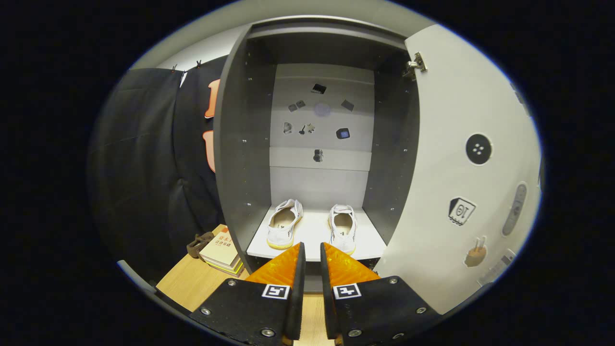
is the white bottom shelf near (x=314, y=233) nearer to camera compared to the spot at (x=396, y=172)
Yes or no?
No
Estimate depth: the spot at (x=371, y=153).
Roughly 49.4 centimeters
Report the depth value at the grey shoe cabinet near (x=240, y=158).
Roughly 28.5 centimeters
For this image, determine the depth of the spot at (x=317, y=218).
Roughly 47.6 centimeters
Judging from the image, how far is the spot at (x=386, y=141) from the spot at (x=317, y=218)?
Roughly 33.2 centimeters
What distance separates the spot at (x=412, y=188) from the camera?
Roughly 22.7 centimeters
